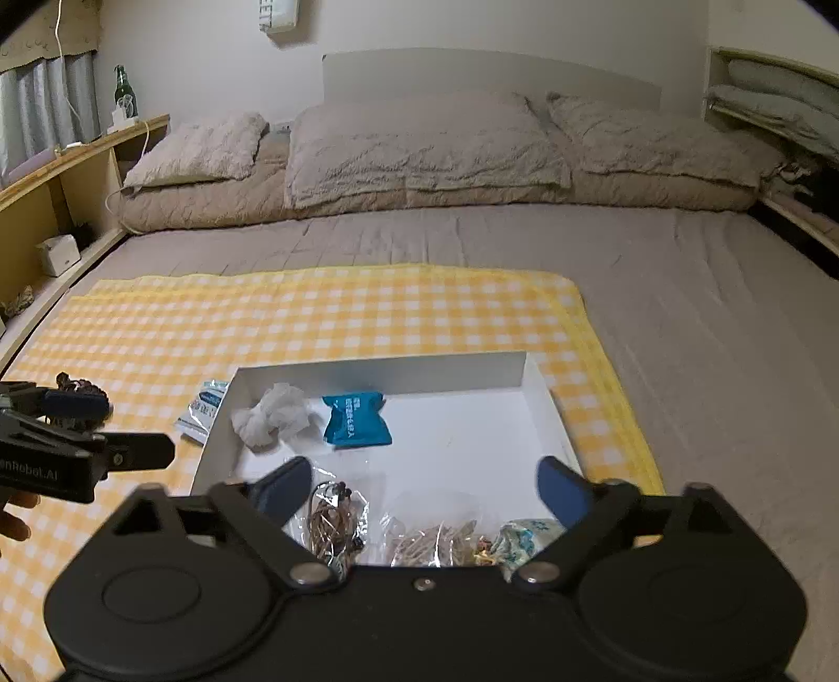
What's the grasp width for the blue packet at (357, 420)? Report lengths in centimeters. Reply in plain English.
The blue packet at (357, 420) is roughly 5.5 cm across.

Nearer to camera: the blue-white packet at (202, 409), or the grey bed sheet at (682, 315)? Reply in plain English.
In the depth comparison of the blue-white packet at (202, 409) and the grey bed sheet, the closer one is the blue-white packet.

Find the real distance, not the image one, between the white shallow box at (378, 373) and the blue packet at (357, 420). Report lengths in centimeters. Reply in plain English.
As the crow flies, the white shallow box to the blue packet at (357, 420) is 5.8 cm.

